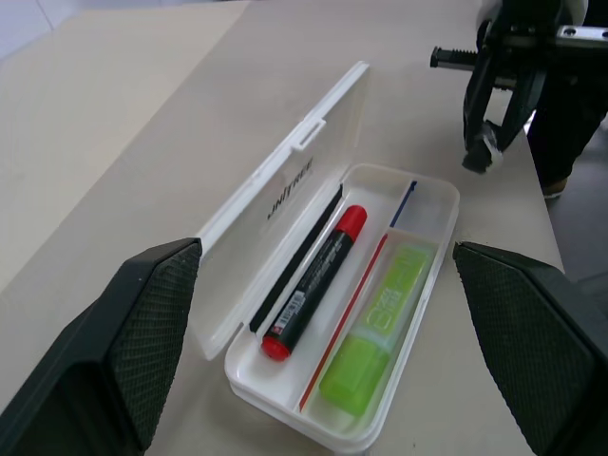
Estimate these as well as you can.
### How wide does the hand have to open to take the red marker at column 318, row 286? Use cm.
approx. 1.6 centimeters

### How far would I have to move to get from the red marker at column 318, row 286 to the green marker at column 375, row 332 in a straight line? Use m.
approx. 0.044 meters

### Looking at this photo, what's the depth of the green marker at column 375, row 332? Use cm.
approx. 20.8 centimeters

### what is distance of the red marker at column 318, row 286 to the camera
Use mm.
approx. 229 millimeters

